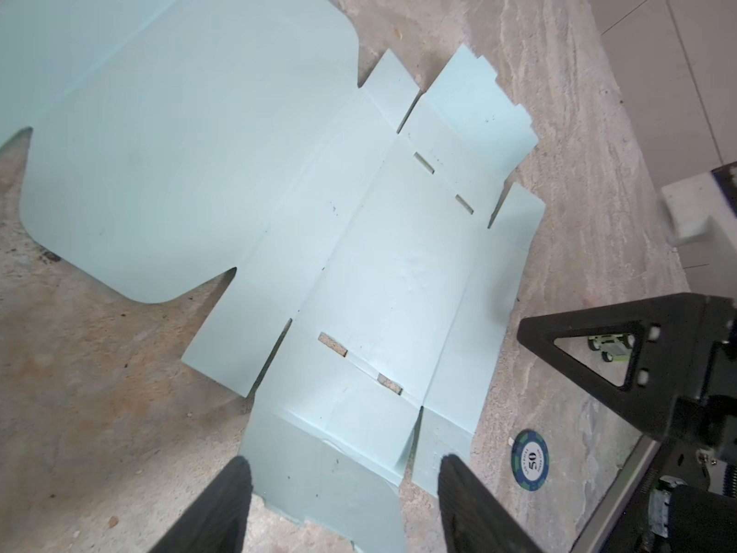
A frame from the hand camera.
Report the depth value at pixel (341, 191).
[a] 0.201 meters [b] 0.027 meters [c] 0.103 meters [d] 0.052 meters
a
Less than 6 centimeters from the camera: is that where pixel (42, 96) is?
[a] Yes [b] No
b
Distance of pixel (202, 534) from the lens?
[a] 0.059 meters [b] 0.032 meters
a
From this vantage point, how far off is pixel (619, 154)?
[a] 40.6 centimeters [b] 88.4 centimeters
a
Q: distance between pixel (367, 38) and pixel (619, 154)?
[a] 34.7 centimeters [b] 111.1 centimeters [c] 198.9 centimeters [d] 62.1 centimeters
a
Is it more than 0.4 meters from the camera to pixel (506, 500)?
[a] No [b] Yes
a
